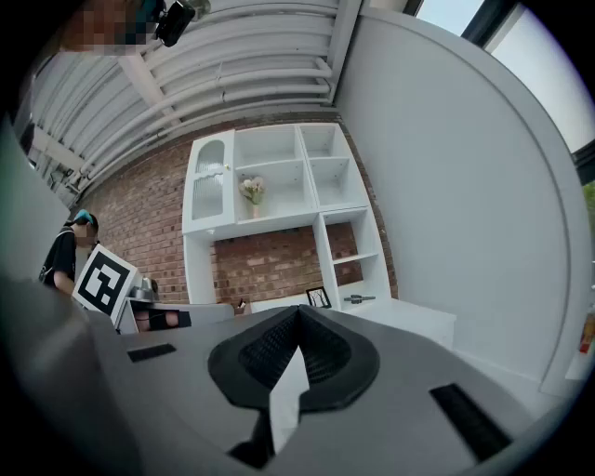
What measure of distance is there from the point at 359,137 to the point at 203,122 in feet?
5.572

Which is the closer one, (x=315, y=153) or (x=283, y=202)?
(x=283, y=202)

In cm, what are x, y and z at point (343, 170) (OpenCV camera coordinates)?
(30.1, -45.1, 88.2)

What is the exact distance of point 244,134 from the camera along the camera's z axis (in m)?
0.791

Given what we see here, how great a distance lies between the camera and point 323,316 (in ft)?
0.271

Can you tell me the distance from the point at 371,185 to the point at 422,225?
57.8 cm

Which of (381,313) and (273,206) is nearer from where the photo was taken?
(381,313)

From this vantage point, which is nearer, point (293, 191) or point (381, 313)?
point (381, 313)

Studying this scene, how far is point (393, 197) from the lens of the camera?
2.897ft

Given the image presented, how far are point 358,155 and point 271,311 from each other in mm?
1466

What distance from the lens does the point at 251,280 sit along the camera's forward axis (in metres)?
0.906

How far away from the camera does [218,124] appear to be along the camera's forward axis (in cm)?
117.8

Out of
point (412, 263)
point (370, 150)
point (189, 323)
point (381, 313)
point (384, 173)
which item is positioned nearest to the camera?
point (189, 323)

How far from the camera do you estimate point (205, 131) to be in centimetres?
114.4

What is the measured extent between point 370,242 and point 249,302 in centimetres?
84.8

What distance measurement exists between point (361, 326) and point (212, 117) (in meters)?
2.013

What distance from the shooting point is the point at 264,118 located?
1212mm

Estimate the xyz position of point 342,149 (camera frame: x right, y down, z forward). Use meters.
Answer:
(0.291, -0.588, 0.832)

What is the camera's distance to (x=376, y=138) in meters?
0.886

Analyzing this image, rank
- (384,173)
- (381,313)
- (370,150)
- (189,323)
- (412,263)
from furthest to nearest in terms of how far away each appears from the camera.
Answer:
(370,150)
(384,173)
(412,263)
(381,313)
(189,323)

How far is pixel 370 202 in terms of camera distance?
1.072 metres

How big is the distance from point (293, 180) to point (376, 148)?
725 millimetres

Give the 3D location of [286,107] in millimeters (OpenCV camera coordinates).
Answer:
(-140, -1461, 1249)
